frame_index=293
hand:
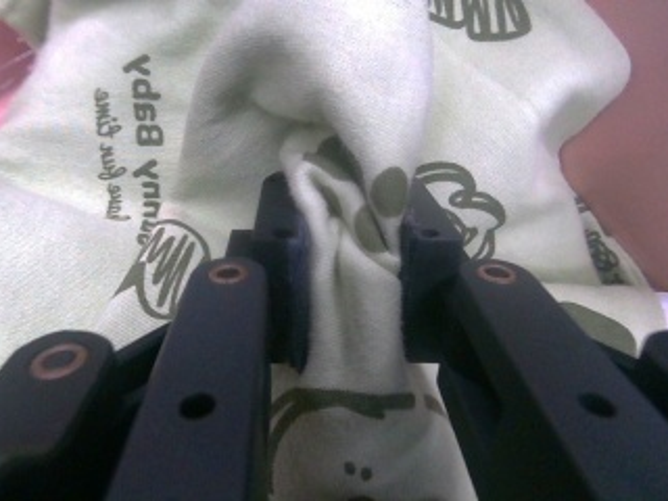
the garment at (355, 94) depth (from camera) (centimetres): 9
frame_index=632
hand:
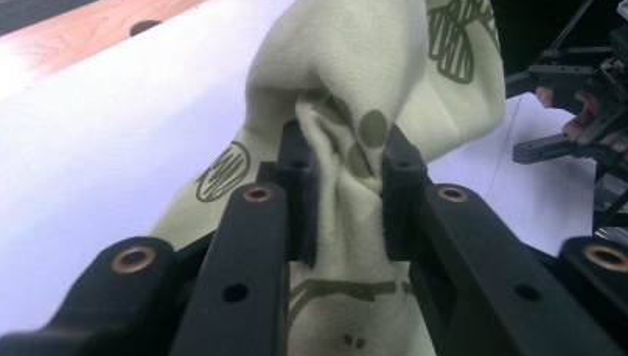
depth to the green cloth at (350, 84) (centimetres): 9
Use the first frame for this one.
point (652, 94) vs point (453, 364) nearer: point (453, 364)
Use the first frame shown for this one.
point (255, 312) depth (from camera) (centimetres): 7
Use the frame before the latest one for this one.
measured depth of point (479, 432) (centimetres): 7
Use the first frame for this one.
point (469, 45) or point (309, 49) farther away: point (469, 45)
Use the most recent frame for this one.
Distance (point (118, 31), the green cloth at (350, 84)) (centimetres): 40
